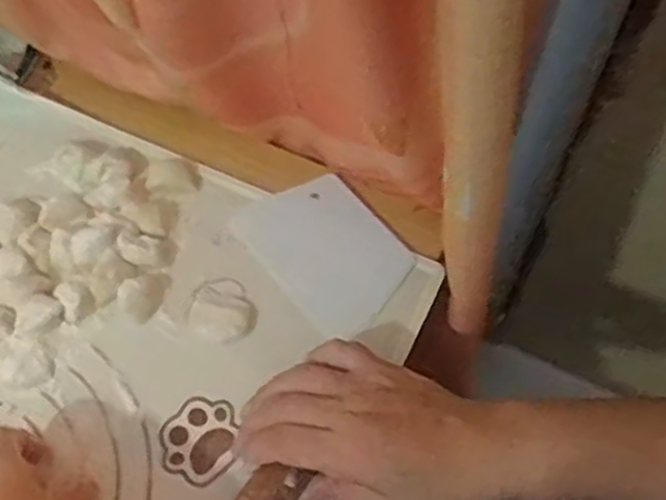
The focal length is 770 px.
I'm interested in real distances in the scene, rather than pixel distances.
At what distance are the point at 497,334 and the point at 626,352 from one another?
16.0 centimetres

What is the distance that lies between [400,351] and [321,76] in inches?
6.90

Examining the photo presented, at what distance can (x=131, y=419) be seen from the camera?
46.2 cm

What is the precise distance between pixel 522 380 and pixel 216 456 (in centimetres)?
69.0

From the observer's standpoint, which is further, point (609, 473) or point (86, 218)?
point (86, 218)

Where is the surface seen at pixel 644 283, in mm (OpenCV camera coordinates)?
(319, 34, 787)

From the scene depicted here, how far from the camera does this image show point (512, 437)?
1.308 feet

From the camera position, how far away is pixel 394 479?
0.386 m

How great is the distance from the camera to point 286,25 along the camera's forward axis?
1.372 feet

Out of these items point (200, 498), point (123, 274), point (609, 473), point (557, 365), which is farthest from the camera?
point (557, 365)

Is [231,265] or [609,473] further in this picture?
[231,265]

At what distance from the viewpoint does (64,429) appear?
1.503 feet

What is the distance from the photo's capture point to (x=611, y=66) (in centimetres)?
64.7

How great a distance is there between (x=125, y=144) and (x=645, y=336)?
0.596 metres

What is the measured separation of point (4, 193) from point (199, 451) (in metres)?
0.244

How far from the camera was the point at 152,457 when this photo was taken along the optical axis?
17.85 inches

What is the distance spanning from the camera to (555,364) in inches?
40.74

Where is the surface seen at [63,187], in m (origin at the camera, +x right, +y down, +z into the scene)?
(-0.191, -0.044, 0.542)

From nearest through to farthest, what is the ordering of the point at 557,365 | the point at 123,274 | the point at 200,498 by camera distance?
the point at 200,498
the point at 123,274
the point at 557,365

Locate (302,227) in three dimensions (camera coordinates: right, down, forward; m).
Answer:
(-0.020, -0.015, 0.523)

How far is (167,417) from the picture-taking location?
1.538 ft

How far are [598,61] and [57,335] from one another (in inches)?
18.87
